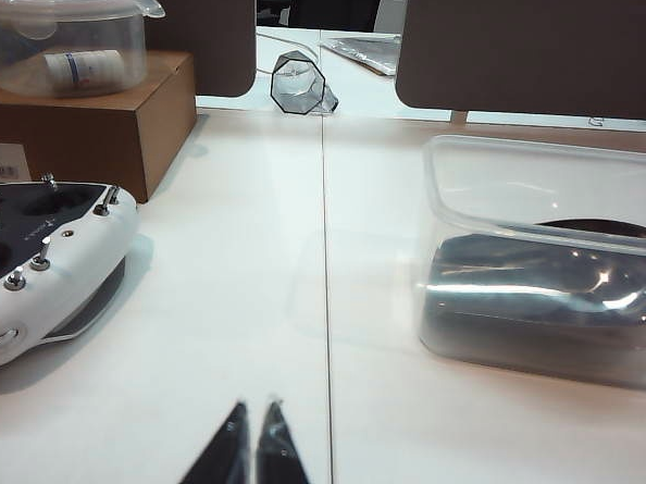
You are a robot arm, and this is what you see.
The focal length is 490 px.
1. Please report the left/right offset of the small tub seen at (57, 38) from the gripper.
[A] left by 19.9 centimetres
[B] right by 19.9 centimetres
A
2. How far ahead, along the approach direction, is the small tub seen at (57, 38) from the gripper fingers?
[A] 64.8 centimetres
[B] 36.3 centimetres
B
